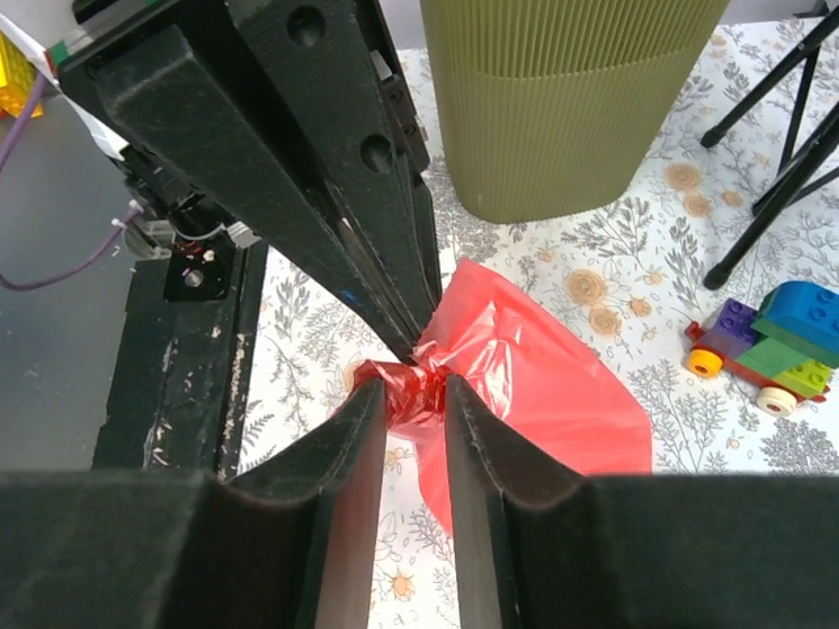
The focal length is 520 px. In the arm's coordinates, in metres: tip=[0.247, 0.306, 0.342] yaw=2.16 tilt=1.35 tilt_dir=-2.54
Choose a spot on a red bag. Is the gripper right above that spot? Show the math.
Red bag: at (490, 334)
Where the gripper would land: (443, 517)
Error right in the image ~ 0.023 m
Error up in the image ~ 0.016 m
Image right, in the arm's axes = (cos(yaw), sin(yaw)) = (cos(2.16), sin(2.16)) = (-0.556, 0.831)
Image up, in the arm's axes = (-sin(yaw), cos(yaw)) = (-0.831, -0.556)
Move = error right * image right + error up * image up = 0.023 * (-0.556, 0.831) + 0.016 * (-0.831, -0.556) = (-0.026, 0.010) m
Goal = tip + move = (0.247, 0.306) + (-0.026, 0.010) = (0.221, 0.316) m
Length of the move = sqrt((-0.026)**2 + 0.010**2) = 0.028 m
Lined up (within 0.02 m)? 0.028 >= 0.02, so no
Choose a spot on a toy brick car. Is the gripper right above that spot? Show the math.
Toy brick car: at (779, 346)
Where the gripper would land: (443, 517)
Error right in the image ~ 0.262 m
Error up in the image ~ 0.113 m
Image right, in the arm's axes = (cos(yaw), sin(yaw)) = (cos(2.16), sin(2.16)) = (-0.556, 0.831)
Image up, in the arm's axes = (-sin(yaw), cos(yaw)) = (-0.831, -0.556)
Move = error right * image right + error up * image up = 0.262 * (-0.556, 0.831) + 0.113 * (-0.831, -0.556) = (-0.240, 0.155) m
Goal = tip + move = (0.247, 0.306) + (-0.240, 0.155) = (0.007, 0.461) m
Length of the move = sqrt((-0.240)**2 + 0.155**2) = 0.286 m
Lined up (within 0.02 m)? 0.286 >= 0.02, so no
